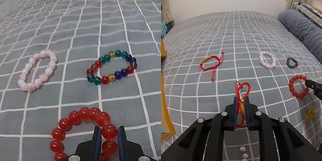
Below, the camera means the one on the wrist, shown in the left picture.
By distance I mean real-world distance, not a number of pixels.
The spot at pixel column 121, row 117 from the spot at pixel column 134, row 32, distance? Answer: around 17.6 centimetres
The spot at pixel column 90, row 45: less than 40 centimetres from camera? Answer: yes
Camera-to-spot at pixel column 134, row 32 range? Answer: around 25.4 centimetres
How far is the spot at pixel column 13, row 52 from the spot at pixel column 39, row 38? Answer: around 6.3 centimetres
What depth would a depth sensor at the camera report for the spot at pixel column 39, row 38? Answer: around 30.3 centimetres
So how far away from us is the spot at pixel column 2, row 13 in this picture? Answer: around 55.7 centimetres
